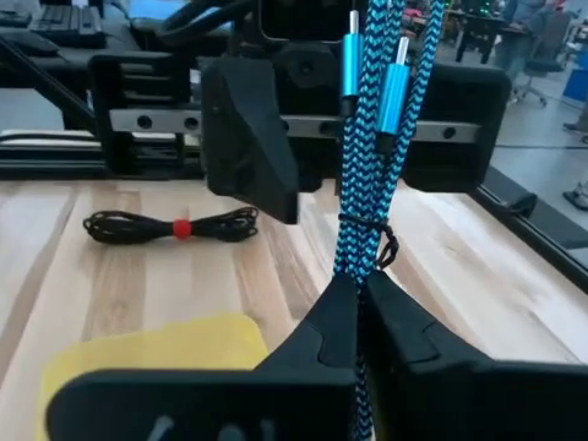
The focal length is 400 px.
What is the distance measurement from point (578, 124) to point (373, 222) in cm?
536.9

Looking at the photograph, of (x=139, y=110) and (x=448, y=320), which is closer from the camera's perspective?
(x=139, y=110)

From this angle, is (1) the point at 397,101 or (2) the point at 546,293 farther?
(2) the point at 546,293

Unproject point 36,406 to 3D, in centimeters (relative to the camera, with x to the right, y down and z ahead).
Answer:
(-19.0, 13.7, 29.9)

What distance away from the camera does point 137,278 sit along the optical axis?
42.5 cm

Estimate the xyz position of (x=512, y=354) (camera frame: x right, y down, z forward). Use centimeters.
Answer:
(21.0, 12.9, 37.7)

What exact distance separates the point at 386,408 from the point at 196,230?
1.427 feet

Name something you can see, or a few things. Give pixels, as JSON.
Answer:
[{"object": "teal USB-C cable", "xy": [369, 135]}]

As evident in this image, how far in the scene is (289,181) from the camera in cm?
13.7

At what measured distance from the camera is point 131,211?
1.772ft

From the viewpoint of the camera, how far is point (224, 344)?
297 mm

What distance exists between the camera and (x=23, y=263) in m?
0.434

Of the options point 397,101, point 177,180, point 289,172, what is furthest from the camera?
point 177,180

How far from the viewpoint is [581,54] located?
4.470 m

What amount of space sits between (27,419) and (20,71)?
38.7 centimetres

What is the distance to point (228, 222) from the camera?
49.4 centimetres

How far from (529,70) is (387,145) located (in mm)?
5434

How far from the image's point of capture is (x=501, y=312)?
428mm
